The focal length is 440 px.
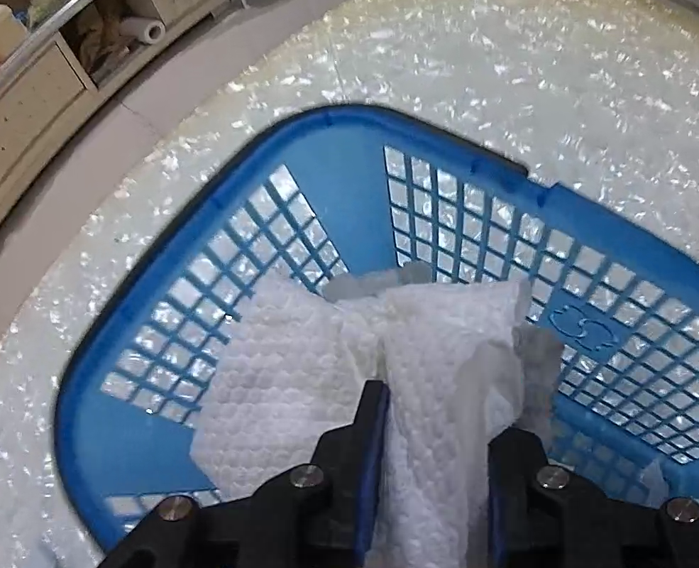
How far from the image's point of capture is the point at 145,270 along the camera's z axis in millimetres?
139

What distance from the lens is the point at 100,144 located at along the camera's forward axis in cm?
117.2

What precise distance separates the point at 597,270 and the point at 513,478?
0.273 feet

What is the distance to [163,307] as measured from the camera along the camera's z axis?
5.87 inches

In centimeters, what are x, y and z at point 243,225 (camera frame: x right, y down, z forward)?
(-4.0, -2.2, 16.0)

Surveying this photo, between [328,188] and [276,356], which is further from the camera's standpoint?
[328,188]

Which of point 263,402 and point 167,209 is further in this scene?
point 167,209

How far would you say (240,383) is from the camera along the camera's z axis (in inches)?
4.72

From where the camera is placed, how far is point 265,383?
11.7 centimetres

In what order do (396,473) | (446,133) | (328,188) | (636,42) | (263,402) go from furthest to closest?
(636,42)
(328,188)
(446,133)
(263,402)
(396,473)

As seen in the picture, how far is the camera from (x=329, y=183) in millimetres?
175

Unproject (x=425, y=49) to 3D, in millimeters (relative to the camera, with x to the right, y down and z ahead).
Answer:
(64, -222, 364)

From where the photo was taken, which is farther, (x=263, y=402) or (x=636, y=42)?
(x=636, y=42)

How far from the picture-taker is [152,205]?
34.8cm

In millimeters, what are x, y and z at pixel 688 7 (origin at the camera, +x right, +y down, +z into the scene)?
(1168, -1027, 967)

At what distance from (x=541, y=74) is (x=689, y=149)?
0.481 ft

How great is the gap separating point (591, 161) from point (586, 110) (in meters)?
0.06

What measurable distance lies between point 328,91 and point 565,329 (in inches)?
11.62

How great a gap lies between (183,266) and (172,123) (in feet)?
3.82

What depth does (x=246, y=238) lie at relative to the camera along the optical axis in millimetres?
164

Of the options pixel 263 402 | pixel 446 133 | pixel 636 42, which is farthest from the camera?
pixel 636 42

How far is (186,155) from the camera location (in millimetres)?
365

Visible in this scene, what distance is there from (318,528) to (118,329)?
0.10 meters
